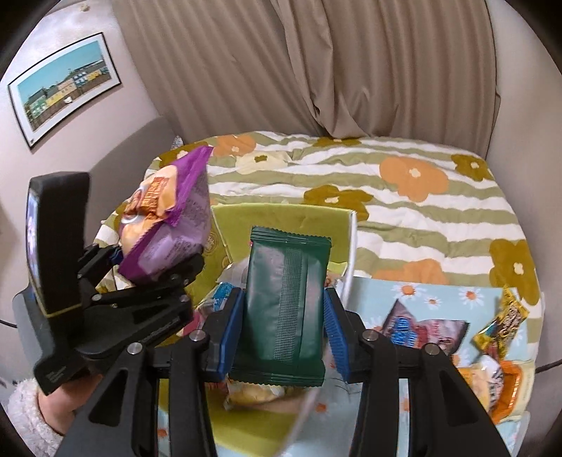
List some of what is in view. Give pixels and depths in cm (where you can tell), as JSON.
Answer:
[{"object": "striped flowered blanket", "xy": [386, 175], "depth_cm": 74.2}, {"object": "pale blue flowered sheet", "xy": [439, 298], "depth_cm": 28.5}, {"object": "dark green packet", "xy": [286, 302], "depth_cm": 11.2}, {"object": "green box", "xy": [281, 218], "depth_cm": 33.1}, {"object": "curtain", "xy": [316, 63], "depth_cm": 77.6}, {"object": "yellow wrapper", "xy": [502, 323]}]

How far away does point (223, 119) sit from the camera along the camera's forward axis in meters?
1.159

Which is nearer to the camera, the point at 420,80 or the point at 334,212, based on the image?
the point at 334,212

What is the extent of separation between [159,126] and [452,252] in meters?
1.684

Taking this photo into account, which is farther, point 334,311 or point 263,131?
point 263,131

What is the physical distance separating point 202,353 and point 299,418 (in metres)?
0.142

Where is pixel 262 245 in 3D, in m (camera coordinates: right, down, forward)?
(-0.012, 0.004, 0.128)

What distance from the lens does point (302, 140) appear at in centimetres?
108.5

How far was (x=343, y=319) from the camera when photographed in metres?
0.087

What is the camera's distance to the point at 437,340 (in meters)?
0.195

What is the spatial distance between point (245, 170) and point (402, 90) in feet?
3.073

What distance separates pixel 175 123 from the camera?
1193mm

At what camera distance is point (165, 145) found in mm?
1193

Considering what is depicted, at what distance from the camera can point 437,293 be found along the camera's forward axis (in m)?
0.294

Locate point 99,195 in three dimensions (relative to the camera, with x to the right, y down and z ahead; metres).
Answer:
(-0.973, -0.227, 0.825)

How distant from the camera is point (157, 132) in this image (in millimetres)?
1130

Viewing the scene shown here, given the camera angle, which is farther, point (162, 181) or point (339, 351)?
point (162, 181)

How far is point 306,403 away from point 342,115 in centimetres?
113.9
